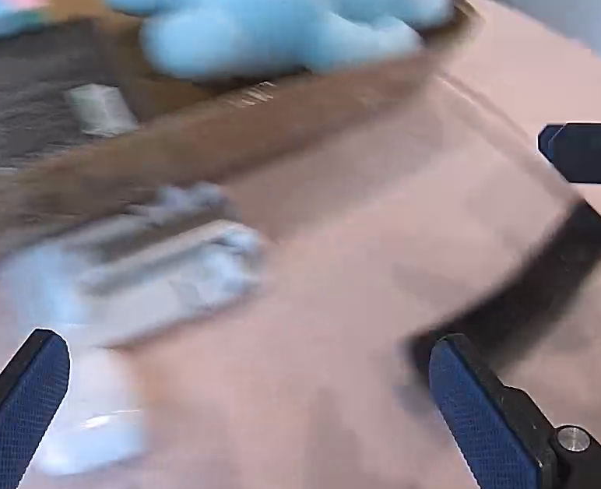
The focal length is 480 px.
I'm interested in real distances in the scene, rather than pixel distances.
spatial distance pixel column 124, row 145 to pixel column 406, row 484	6.9 inches.
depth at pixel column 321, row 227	10.2 inches.
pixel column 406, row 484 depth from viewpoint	6.8 inches.
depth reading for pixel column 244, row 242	8.5 inches.
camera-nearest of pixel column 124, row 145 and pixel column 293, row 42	Pixel column 124, row 145.
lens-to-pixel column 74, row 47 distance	8.5 inches.
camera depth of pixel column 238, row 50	9.6 inches.
